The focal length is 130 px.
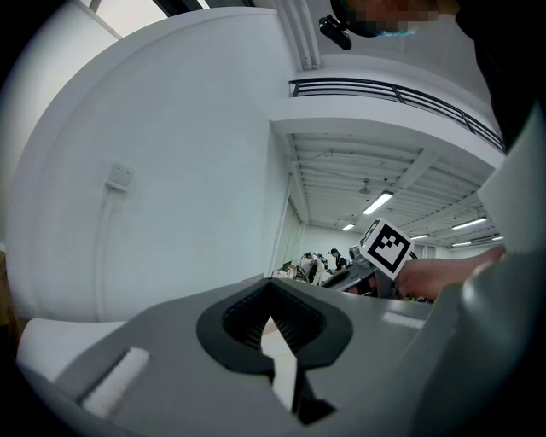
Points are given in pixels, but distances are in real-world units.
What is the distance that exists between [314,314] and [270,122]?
158.3cm

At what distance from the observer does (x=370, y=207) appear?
2.36 meters

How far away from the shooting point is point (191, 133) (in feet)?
1.67

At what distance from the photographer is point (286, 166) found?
2.00m

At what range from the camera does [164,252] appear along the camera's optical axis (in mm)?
485

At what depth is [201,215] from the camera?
0.68 meters

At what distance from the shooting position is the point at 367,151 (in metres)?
1.47

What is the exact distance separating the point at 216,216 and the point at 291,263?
14.791ft

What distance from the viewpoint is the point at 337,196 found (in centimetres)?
305.9

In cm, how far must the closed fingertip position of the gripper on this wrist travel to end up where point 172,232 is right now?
63.3

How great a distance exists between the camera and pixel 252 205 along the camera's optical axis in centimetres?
121.4

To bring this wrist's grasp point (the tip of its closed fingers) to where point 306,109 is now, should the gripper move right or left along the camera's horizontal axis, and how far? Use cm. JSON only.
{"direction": "right", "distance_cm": 34.7}

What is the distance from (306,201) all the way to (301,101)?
114.39 inches

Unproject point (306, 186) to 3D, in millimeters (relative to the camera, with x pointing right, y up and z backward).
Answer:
(823, 745, -2991)

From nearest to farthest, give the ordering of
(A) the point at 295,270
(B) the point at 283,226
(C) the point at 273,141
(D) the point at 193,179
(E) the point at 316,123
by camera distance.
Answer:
(D) the point at 193,179
(E) the point at 316,123
(C) the point at 273,141
(B) the point at 283,226
(A) the point at 295,270

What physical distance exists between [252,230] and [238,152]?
736 millimetres

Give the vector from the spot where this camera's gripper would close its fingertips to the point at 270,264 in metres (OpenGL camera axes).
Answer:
(-0.032, -0.690, -1.866)

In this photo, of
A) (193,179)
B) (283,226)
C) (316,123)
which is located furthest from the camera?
(283,226)

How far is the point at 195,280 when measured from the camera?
0.67 metres

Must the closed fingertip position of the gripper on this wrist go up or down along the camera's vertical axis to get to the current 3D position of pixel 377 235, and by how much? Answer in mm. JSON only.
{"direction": "up", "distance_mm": 28}

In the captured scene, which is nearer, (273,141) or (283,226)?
(273,141)

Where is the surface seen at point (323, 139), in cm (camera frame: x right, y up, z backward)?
(70.9, 107.8, -155.3)

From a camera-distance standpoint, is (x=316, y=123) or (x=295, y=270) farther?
(x=295, y=270)

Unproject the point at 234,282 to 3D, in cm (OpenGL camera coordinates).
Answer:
(-34.6, -58.6, -107.0)

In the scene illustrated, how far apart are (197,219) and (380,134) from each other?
1739 millimetres

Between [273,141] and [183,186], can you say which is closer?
[183,186]

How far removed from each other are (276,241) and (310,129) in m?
1.61
